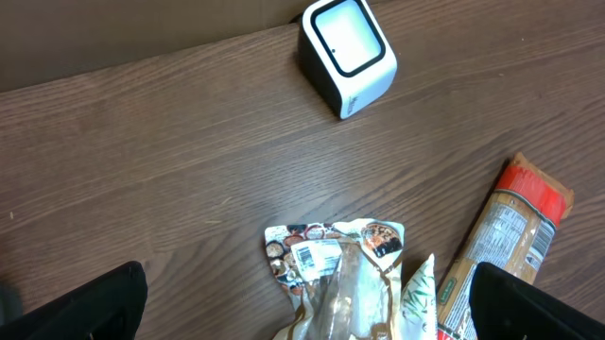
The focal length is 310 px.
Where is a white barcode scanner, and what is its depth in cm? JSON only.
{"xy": [347, 60], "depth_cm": 35.1}
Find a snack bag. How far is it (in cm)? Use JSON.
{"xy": [335, 261], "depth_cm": 31.3}
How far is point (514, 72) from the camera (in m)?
0.459
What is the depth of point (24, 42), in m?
0.337
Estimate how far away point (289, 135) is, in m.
0.395
